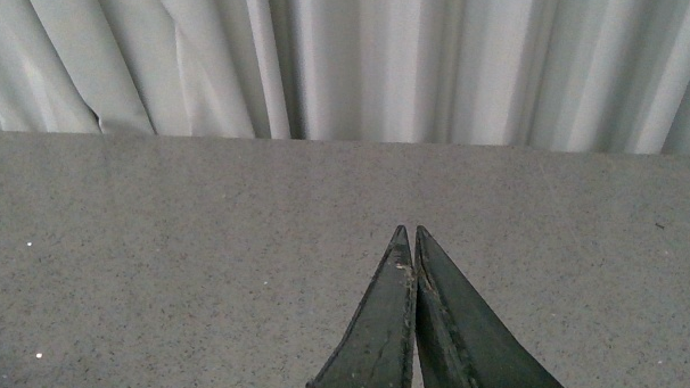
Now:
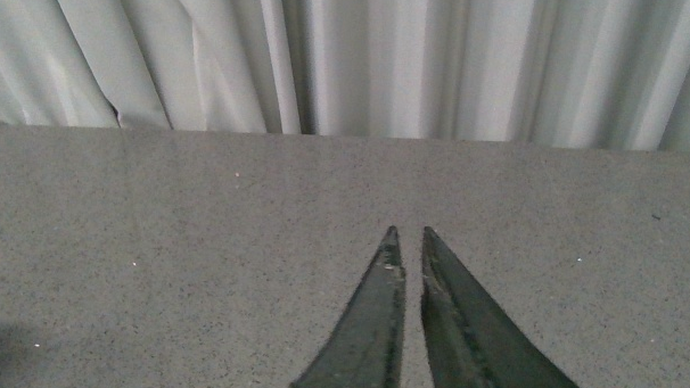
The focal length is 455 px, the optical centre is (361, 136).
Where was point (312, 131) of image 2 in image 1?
[302, 136]
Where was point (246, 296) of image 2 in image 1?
[231, 317]
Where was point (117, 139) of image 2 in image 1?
[98, 146]
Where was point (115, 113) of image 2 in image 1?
[96, 118]
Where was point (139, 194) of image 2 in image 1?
[120, 205]
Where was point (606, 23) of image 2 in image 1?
[607, 23]
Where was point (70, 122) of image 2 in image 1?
[48, 128]
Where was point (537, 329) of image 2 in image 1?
[539, 350]
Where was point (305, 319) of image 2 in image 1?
[294, 342]
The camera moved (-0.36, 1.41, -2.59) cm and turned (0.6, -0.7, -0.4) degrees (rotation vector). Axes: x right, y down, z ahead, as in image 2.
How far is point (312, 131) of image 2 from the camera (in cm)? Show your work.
Same point in image 1: (302, 136)
Lens distortion: small
Without the rotation = (302, 136) rotated by (-0.6, 0.7, 0.4) degrees = (308, 140)
Shift in y = 140 − 131 = 9 px, too small to triangulate
Estimated depth ≈ 73.9 cm
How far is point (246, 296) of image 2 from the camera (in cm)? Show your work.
Same point in image 1: (231, 317)
Lens distortion: small
Without the rotation = (231, 317) rotated by (-0.6, 0.7, 0.4) degrees = (235, 321)
Shift in y = 321 − 296 = 25 px
Pixels from centre = 321 − 136 = 185 px
Depth = (focal length × move down − pixels from centre × move ahead) ÷ shift = (455 × 1.41 − 185 × (-2.59)) ÷ 25 = (641.55 − (-479.15)) ÷ 25 = 1120.7 ÷ 25 = 44.8 cm
